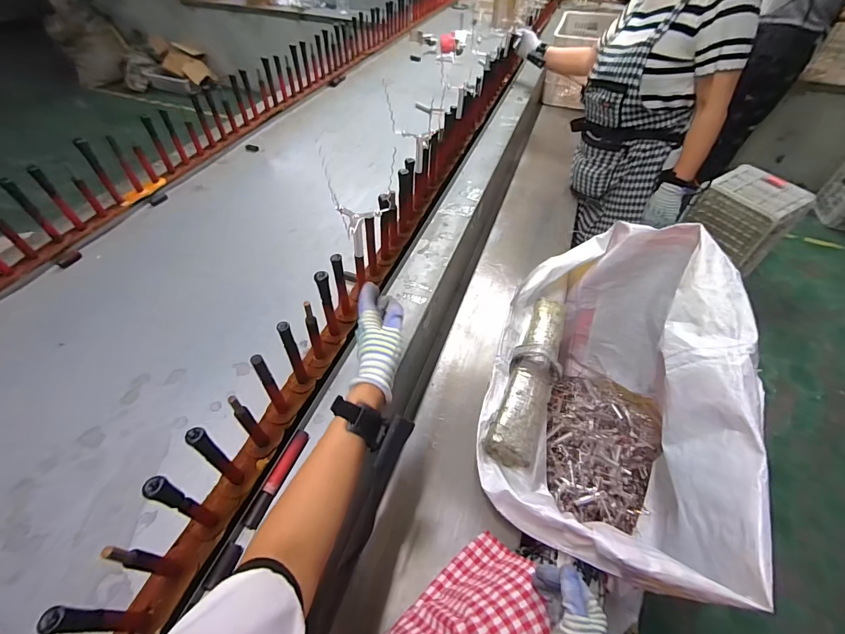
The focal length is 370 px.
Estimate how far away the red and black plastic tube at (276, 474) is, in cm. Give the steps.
Edge pixels: (304, 431), (247, 529)
True size: about 15.4 cm
Apparent size = sqrt((304 - 247)^2 + (529 - 431)^2) = 113 px
Depth = focal length * true size / apparent size = 370 * 15.4 / 113 = 50.4 cm
